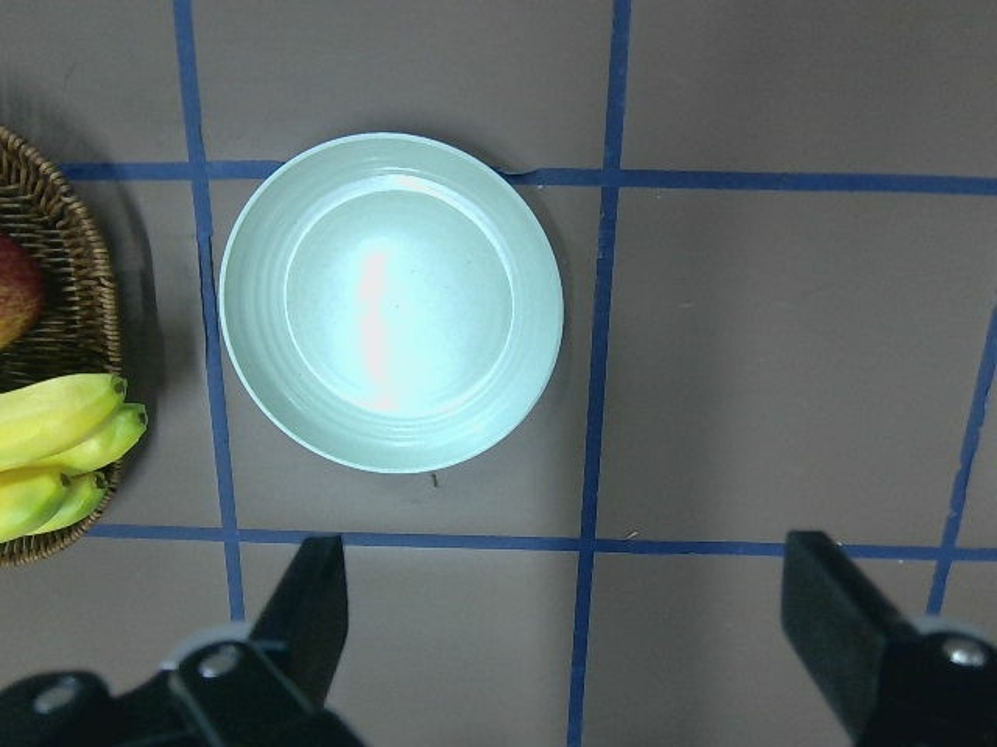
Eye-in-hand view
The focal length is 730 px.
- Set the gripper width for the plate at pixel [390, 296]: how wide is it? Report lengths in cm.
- roughly 19.5 centimeters
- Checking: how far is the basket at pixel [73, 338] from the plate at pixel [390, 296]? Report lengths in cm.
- roughly 19.3 centimeters
